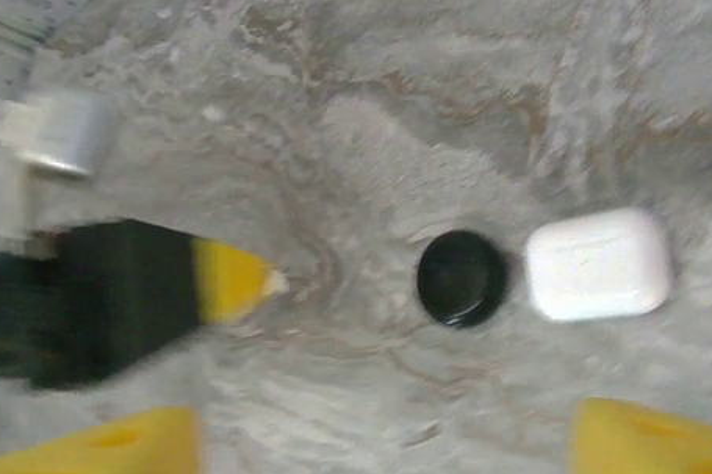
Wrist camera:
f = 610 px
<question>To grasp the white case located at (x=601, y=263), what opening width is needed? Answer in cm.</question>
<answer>5.8cm</answer>
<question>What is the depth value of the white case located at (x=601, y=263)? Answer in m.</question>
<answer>0.252m</answer>
